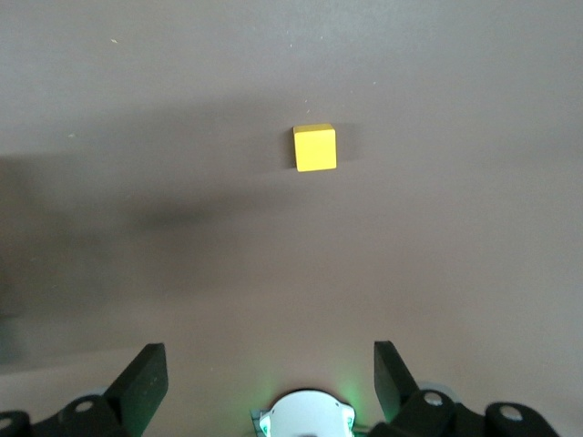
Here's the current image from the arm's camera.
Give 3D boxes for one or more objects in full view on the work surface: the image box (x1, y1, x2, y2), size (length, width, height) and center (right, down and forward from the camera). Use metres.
1. yellow cube: [293, 124, 337, 172], [0.053, 0.050, 0.049], [0.030, -0.096, 0.461] m

